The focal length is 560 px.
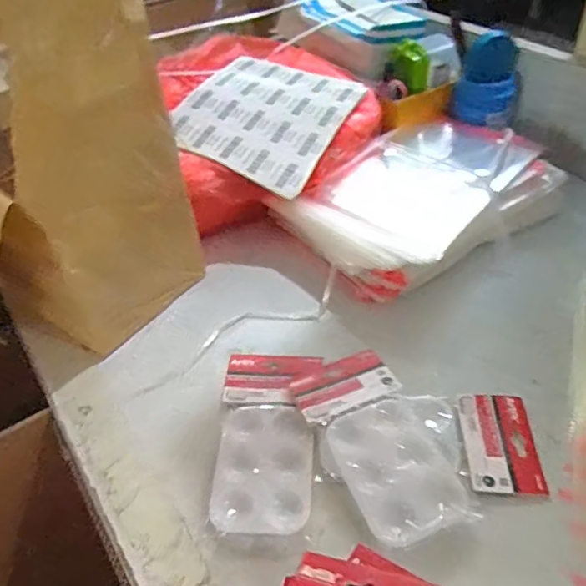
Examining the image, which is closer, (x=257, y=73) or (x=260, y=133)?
(x=260, y=133)

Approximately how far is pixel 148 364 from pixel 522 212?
0.494m

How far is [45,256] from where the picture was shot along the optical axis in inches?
20.38

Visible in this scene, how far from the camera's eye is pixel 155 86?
0.536 meters

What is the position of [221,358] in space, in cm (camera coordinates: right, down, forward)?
(-7.7, 7.1, 59.7)

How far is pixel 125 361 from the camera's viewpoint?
611mm

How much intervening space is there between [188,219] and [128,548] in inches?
13.63

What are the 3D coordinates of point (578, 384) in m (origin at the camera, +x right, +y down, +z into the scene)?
(0.281, 0.090, 0.545)

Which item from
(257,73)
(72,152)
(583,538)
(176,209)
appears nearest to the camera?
(583,538)

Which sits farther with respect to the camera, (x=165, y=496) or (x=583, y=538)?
(x=165, y=496)

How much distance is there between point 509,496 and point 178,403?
0.320 metres

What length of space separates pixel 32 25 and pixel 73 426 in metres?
0.361

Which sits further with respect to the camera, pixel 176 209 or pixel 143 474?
pixel 176 209

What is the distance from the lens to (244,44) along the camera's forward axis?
0.855m

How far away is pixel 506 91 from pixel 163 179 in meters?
0.524

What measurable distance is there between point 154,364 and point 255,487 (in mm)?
195

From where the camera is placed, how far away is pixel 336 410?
1.708ft

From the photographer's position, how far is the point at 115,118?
509 mm

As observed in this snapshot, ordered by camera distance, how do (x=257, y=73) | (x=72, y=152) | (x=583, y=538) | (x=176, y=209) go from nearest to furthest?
(x=583, y=538), (x=72, y=152), (x=176, y=209), (x=257, y=73)

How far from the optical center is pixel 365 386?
0.541m

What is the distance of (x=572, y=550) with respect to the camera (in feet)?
1.418

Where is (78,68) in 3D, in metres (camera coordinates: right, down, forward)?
(-0.175, -0.184, 0.454)

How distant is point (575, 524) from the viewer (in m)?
0.448
